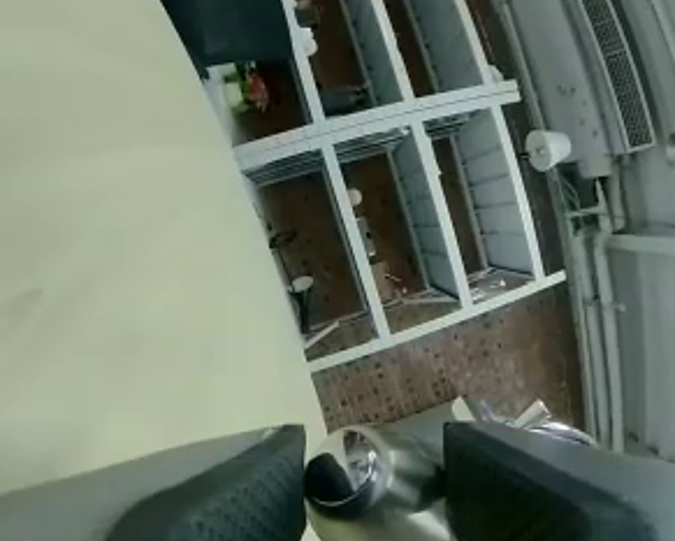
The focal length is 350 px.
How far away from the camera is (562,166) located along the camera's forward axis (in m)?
2.019

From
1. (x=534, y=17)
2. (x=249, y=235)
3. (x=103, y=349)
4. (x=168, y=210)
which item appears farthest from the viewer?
(x=534, y=17)

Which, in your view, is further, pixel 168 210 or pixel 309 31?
pixel 309 31

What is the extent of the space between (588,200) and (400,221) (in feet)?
4.339

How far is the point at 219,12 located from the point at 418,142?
0.947 meters

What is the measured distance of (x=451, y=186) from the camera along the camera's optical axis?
2088mm

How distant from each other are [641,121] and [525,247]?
0.953 m

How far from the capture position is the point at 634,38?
52.51 inches

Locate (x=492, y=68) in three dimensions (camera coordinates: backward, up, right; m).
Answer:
(-1.416, 0.962, 0.724)

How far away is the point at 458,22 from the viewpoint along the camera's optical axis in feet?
4.722

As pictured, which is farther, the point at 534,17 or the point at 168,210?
the point at 534,17

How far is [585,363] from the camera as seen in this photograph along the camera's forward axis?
86.23 inches

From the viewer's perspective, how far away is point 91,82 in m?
0.217

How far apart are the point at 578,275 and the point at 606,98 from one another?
1134 millimetres

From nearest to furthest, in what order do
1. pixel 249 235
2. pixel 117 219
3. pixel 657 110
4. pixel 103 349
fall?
pixel 103 349 → pixel 117 219 → pixel 249 235 → pixel 657 110

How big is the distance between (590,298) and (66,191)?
2595 mm

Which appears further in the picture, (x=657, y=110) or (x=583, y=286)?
(x=583, y=286)

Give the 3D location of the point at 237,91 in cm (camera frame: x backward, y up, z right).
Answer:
(-156.8, 86.2, -49.5)

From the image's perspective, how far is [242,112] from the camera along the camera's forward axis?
5.870 ft

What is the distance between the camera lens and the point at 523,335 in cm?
228.5

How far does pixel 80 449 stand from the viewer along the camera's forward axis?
129 millimetres

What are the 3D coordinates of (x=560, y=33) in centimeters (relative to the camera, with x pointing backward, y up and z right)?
(-155.4, 138.4, 127.4)

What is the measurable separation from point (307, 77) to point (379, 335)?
116.6cm
